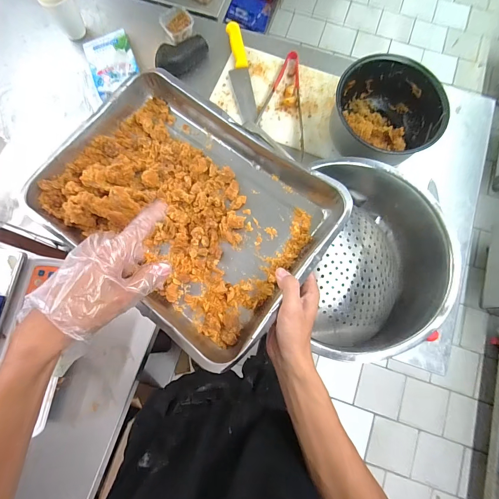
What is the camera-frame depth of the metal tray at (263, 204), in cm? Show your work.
Edge pixels: (66, 139), (274, 321)
Real size parallel to the image plane ≈ 38.5 cm
Size in the image = √((274 - 66)² + (321 - 139)²) = 276 px
Focal length ≈ 310 px
Depth = focal length · real size / size in the image = 310 · 38.5 / 276 = 43.2 cm
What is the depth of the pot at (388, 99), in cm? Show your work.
Edge pixels: (330, 115), (450, 115)
Real size parallel to the image plane ≈ 27.4 cm
Size in the image = 450 - 330 = 120 px
Depth = focal length · real size / size in the image = 310 · 27.4 / 120 = 70.8 cm
